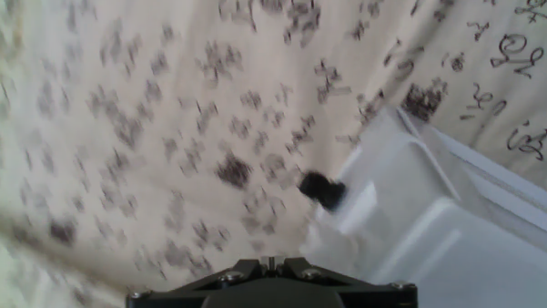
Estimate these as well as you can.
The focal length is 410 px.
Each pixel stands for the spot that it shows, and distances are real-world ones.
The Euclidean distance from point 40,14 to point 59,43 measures 31 millimetres.
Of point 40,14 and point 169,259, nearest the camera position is point 40,14.
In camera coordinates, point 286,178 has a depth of 432 millimetres.
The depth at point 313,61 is 385 millimetres.
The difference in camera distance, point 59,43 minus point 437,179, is 163 millimetres.
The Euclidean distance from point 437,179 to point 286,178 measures 206 millimetres.
